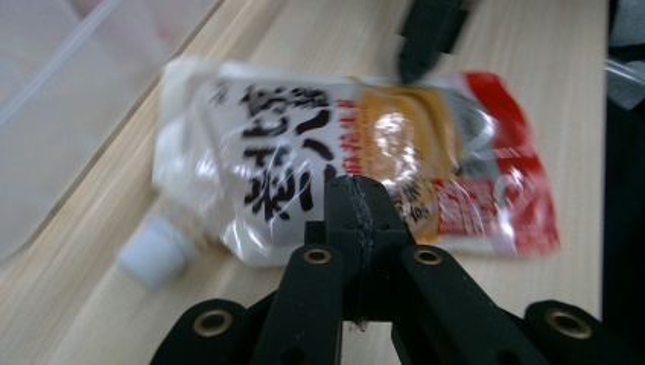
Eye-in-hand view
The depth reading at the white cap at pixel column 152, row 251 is 125mm.
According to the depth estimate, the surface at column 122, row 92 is 129mm from the camera.
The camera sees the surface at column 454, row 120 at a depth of 139mm.
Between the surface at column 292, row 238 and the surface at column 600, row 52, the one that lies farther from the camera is the surface at column 600, row 52.
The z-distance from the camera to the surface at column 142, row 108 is 147mm.
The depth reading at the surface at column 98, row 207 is 129mm.
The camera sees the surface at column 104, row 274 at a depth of 120mm.
